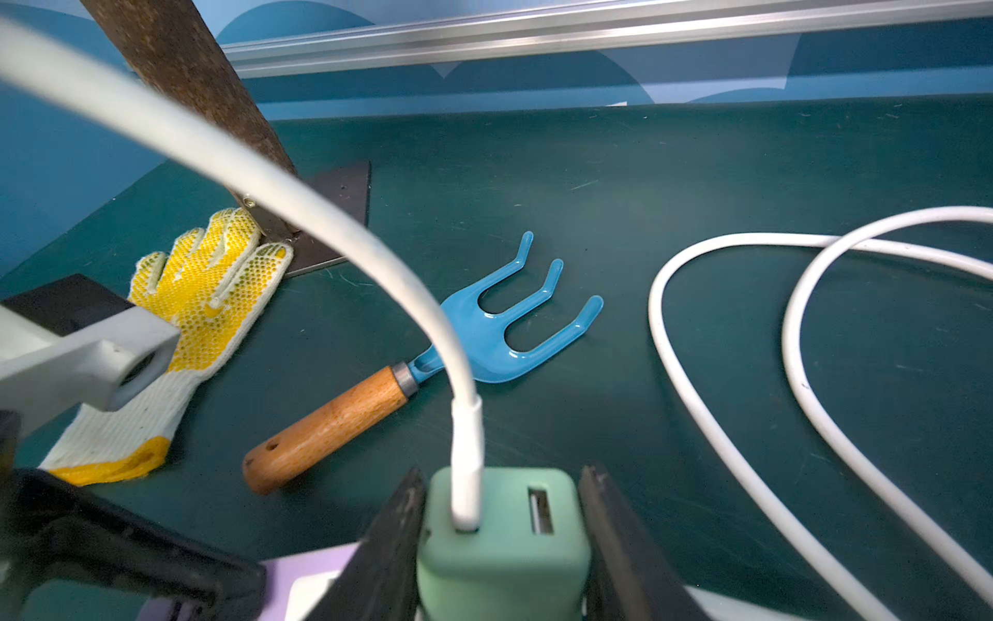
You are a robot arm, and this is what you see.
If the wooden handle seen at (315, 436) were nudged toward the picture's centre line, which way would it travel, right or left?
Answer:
right
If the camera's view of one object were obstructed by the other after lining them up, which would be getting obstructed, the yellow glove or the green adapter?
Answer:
the yellow glove
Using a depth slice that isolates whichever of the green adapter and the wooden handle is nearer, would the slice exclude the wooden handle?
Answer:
yes
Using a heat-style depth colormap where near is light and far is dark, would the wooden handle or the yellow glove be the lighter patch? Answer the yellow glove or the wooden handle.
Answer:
the wooden handle
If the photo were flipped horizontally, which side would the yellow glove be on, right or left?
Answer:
right
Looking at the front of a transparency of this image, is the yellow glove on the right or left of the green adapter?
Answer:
left
